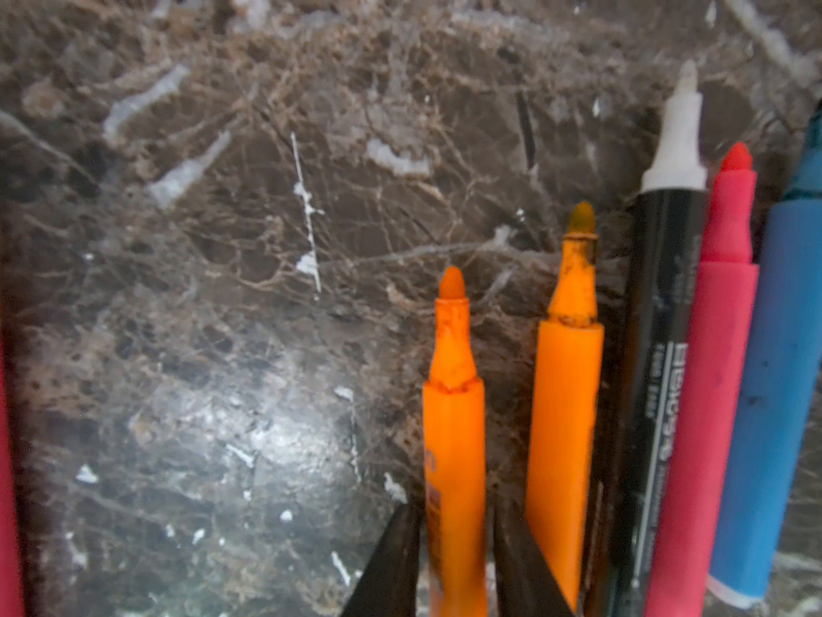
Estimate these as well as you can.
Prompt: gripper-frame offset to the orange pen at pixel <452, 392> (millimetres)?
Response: left: 1, up: 40 and forward: 0

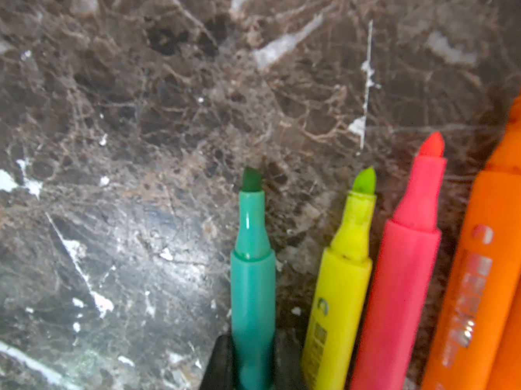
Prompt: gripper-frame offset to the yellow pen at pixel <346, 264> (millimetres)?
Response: right: 27, up: 37 and back: 1

